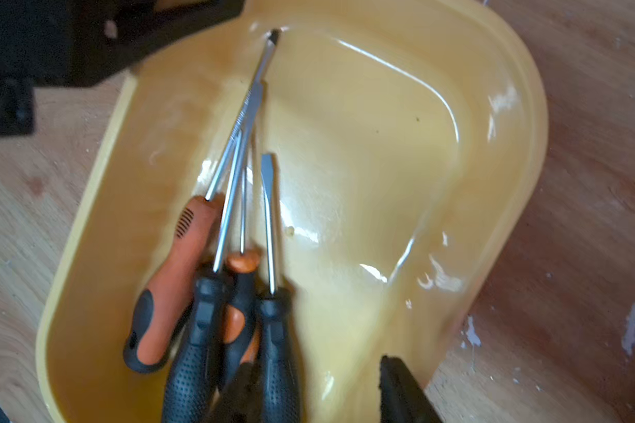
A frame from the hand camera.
How far must the jaws travel forward to reach the level of the long screwdriver near (280, 373)? Tell me briefly.
About 62 millimeters.
Where is the long screwdriver near (280, 373) left-right relative to the gripper fingers, and how far? Tell me briefly.
Should be 23 millimeters left.
